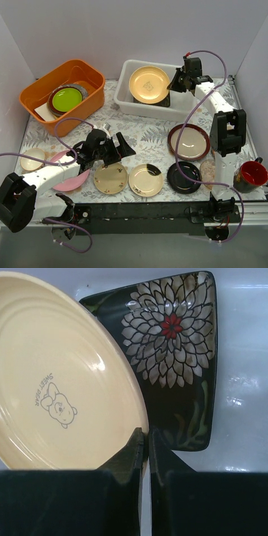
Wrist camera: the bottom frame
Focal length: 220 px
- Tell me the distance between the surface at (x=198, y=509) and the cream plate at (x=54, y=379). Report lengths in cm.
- Somewhere around 17.5 centimetres.
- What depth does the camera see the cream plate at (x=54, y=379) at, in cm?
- That's 18.5 centimetres.
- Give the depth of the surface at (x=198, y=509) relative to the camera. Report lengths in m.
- 0.030 metres.
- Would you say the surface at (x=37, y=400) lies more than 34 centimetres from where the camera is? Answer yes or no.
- No.
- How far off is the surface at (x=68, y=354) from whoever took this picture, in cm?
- The depth is 17.0 centimetres.
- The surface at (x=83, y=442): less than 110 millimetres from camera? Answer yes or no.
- No.
